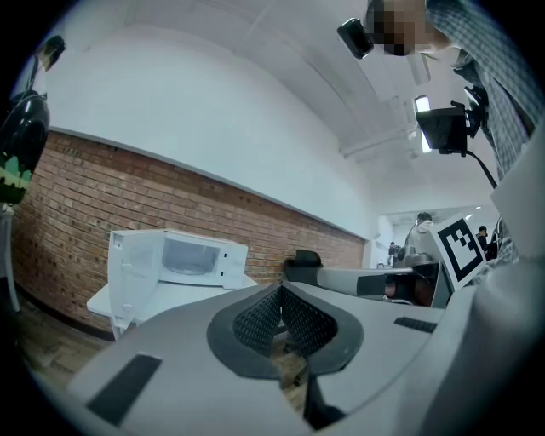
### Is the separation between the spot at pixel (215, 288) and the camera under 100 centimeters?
yep

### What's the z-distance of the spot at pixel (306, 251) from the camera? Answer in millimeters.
Estimated at 1318 millimeters.

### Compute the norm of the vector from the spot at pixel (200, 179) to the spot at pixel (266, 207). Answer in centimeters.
That's roughly 62.1 centimeters.

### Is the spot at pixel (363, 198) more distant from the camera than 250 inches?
nope

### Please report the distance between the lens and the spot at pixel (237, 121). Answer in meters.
Around 0.933 meters.

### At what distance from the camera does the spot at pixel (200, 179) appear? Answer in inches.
35.0 inches, roughly.

